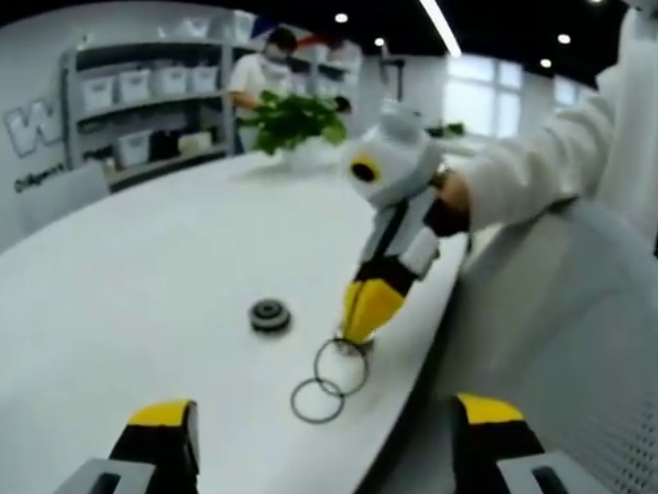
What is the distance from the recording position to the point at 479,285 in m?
0.320

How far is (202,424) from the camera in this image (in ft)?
0.568

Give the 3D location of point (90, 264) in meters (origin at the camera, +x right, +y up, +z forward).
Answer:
(-0.458, -0.020, 0.392)

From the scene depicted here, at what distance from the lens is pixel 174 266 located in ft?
1.275

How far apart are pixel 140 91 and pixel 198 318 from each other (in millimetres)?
2211

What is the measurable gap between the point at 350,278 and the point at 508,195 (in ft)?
0.732

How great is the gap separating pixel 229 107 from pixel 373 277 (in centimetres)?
237.7

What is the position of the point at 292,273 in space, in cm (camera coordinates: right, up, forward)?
(-4.9, -3.6, 37.9)

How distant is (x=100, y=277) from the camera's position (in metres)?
0.353

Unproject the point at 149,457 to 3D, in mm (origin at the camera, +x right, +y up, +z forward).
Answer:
(-54, -62, 53)

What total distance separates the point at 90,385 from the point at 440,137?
3.945 metres

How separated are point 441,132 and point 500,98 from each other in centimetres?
178.5

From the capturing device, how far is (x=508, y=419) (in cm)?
7.2

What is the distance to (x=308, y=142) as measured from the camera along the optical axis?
90.6 centimetres

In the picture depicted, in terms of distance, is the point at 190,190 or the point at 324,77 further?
the point at 324,77

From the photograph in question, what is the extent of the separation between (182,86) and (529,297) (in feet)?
8.206

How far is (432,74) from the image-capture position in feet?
13.440

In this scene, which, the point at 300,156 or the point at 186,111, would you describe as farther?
the point at 186,111

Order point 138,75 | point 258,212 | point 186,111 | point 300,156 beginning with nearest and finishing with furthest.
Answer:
point 258,212
point 300,156
point 138,75
point 186,111

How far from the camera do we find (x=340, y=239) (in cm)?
47.8

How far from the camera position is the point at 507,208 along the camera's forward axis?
9.80 inches

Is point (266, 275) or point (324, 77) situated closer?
point (266, 275)

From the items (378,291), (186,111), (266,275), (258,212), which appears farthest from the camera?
(186,111)
